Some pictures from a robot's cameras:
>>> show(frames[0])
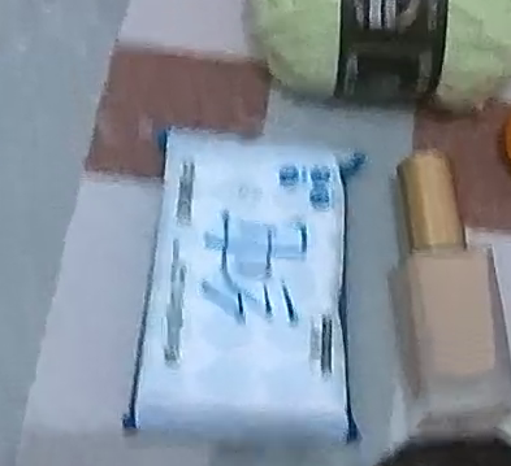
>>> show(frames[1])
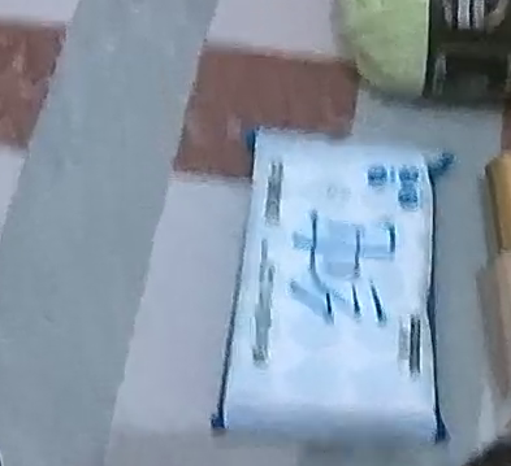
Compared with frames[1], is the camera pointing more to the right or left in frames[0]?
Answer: right
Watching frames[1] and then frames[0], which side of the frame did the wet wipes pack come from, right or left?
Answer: right
